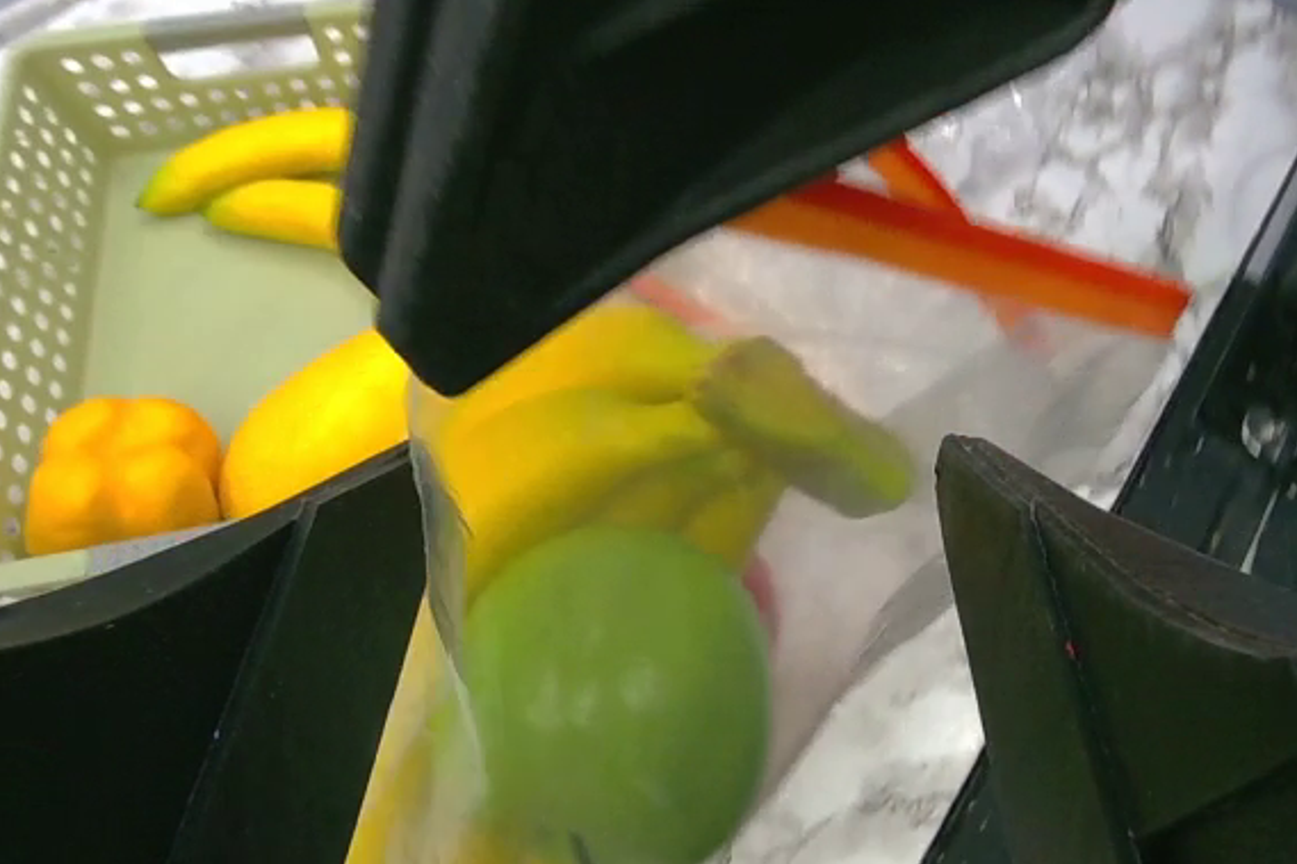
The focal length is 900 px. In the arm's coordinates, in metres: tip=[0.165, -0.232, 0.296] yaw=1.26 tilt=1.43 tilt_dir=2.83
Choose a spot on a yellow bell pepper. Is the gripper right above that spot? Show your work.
Yellow bell pepper: pixel (126, 470)
Spot straight below the gripper: (687, 458)
Offset right in the image: about -0.219 m
Offset up in the image: about 0.079 m
Image right, in the arm's axes = (cos(yaw), sin(yaw)) = (cos(1.26), sin(1.26)) = (0.306, 0.952)
Image up, in the arm's axes = (-sin(yaw), cos(yaw)) = (-0.952, 0.306)
Move = offset right * image right + offset up * image up = -0.219 * (0.306, 0.952) + 0.079 * (-0.952, 0.306) = (-0.142, -0.184) m
Goal = tip + move = (0.165, -0.232) + (-0.142, -0.184) = (0.023, -0.416) m
Length of the move = sqrt((-0.142)^2 + (-0.184)^2) = 0.232 m
Lined up (within 0.02 m)? 0.232 >= 0.02, so no
